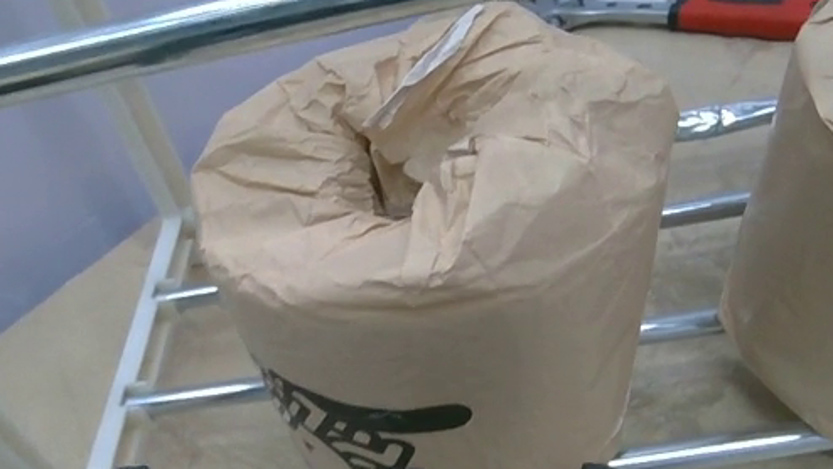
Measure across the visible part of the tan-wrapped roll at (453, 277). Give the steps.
True size ≈ 9.3 cm
Edge pixels: (265, 372), (665, 172)
Apparent size = √((665 - 265)² + (372 - 172)²) = 447 px
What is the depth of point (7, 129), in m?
0.374
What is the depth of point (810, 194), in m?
0.168
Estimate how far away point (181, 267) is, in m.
0.355
